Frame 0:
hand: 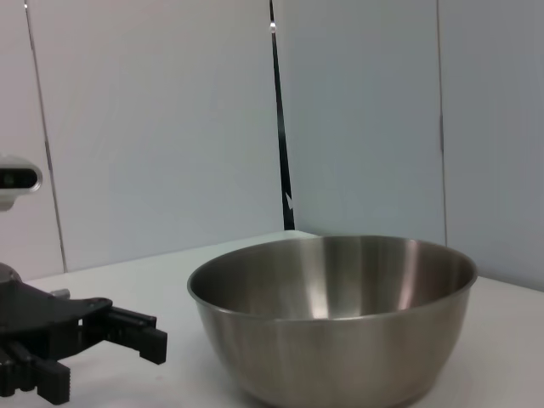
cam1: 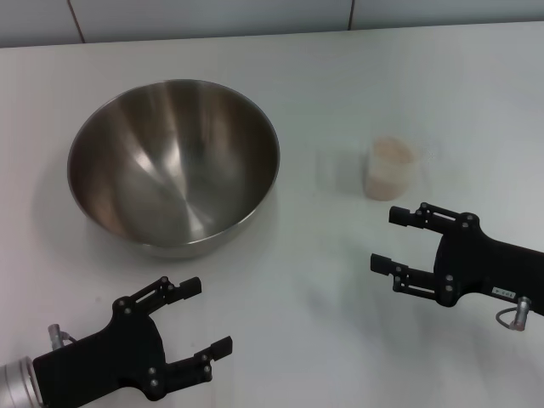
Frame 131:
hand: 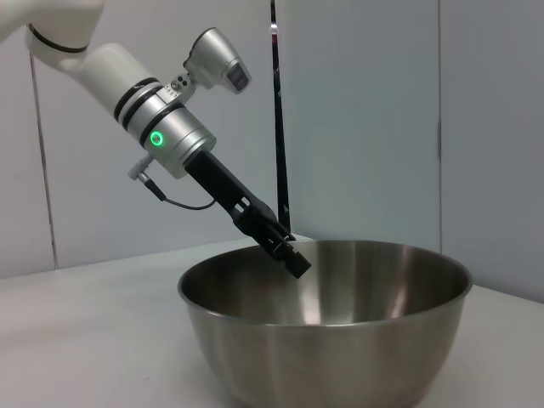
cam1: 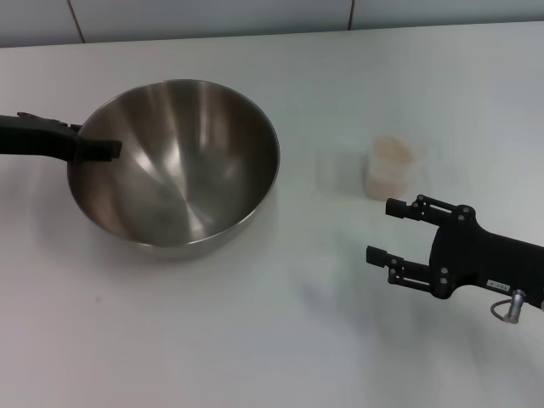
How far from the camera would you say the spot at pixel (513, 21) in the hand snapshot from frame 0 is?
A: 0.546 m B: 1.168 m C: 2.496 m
A
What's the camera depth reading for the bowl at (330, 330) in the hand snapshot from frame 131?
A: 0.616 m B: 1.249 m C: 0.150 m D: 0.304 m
D
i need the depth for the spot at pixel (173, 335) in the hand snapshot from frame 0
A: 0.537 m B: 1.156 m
A
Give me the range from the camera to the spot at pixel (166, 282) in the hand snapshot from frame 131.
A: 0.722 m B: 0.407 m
A
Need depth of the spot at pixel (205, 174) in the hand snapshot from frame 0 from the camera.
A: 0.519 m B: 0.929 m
B
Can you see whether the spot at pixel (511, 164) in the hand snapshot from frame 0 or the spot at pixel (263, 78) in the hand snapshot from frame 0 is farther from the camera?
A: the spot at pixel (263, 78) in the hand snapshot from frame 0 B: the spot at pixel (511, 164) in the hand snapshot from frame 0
A
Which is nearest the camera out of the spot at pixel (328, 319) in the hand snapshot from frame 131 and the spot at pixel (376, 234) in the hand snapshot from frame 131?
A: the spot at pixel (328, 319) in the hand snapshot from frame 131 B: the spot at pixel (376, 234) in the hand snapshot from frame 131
A
